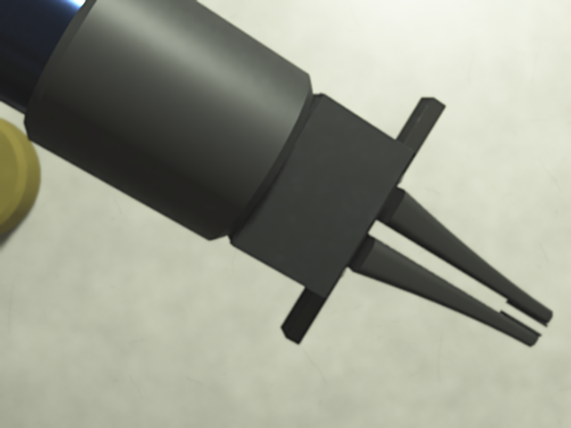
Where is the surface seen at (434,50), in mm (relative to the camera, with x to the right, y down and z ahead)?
(102, -113, 482)

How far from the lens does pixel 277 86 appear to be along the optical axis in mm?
195

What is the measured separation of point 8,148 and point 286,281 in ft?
0.655

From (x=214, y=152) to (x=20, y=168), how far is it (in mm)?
296

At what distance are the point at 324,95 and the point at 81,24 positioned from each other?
6.8cm

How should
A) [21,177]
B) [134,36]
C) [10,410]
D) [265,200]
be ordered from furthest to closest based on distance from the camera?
[10,410] > [21,177] > [265,200] > [134,36]

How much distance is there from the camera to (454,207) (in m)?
0.479

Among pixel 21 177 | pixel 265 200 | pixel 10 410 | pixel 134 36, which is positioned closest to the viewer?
pixel 134 36

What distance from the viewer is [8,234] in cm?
47.6

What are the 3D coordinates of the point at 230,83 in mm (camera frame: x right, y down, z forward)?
(-15, -35, 189)

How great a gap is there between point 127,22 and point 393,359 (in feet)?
1.148

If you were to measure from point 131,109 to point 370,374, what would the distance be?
33.8 centimetres

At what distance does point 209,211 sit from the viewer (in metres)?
0.198

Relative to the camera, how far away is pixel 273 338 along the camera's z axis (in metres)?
0.476

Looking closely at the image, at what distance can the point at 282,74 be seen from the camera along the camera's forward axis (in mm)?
199

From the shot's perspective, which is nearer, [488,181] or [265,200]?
[265,200]

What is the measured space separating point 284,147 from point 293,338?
69 mm

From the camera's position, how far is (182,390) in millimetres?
474

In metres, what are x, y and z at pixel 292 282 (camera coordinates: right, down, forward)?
(0.005, 0.047, 0.477)

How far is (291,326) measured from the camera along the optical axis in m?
0.228

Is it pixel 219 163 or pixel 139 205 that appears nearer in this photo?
pixel 219 163

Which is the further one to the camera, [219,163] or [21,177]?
[21,177]

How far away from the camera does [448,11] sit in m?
0.482
